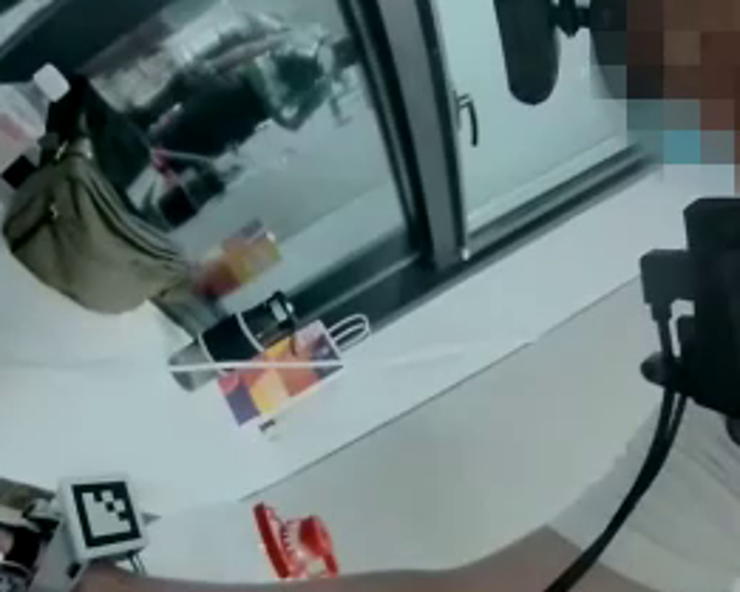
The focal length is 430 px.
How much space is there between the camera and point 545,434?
3.226ft

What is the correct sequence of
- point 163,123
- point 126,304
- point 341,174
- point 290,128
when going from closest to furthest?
point 126,304 → point 163,123 → point 290,128 → point 341,174

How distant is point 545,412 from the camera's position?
1.015m

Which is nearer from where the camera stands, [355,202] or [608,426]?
[608,426]

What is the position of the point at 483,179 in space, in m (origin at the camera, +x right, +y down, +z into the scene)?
(0.304, -0.313, 1.185)

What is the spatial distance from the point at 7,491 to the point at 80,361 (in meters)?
0.332

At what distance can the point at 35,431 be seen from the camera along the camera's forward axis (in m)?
0.486

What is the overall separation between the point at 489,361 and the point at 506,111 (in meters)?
0.613

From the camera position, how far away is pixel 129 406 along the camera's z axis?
0.606 meters

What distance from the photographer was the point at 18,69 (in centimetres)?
43.2

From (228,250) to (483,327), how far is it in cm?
74.3

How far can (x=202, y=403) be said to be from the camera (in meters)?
0.807

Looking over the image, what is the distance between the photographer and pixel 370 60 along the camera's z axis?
80.5 cm

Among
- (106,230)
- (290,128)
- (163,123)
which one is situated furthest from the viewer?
(290,128)

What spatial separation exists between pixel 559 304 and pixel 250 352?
85.4 cm

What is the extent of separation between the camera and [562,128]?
1.199 metres

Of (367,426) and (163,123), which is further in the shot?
(367,426)

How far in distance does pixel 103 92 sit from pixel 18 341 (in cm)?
55.6

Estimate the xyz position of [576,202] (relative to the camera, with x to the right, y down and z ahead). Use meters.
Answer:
(0.624, -0.294, 1.311)

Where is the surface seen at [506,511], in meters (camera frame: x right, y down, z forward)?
(0.328, 0.472, 0.899)

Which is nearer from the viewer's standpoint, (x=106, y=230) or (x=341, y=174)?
(x=106, y=230)

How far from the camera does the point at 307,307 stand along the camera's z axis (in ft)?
4.303

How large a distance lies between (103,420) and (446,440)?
78.1 cm
